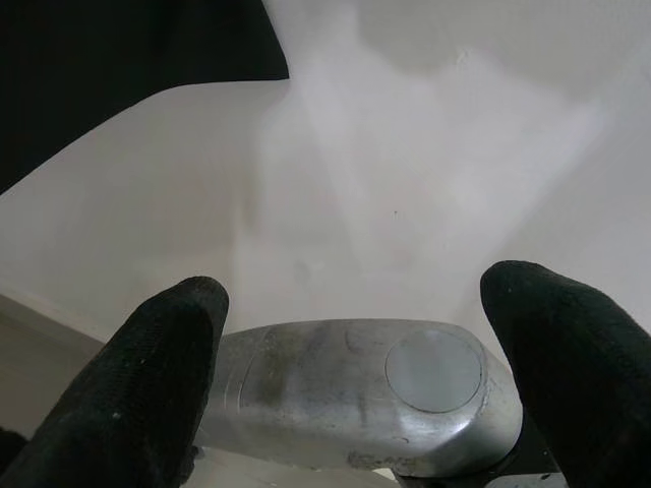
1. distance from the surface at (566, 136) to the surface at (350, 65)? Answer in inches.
7.0 inches.
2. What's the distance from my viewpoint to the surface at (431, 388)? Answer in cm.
21.1 centimeters.
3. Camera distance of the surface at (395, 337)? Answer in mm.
230 millimeters.
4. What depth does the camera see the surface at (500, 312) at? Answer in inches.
3.7 inches.
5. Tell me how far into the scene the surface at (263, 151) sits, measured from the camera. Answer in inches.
14.6 inches.
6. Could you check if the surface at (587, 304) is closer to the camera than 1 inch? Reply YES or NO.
NO.
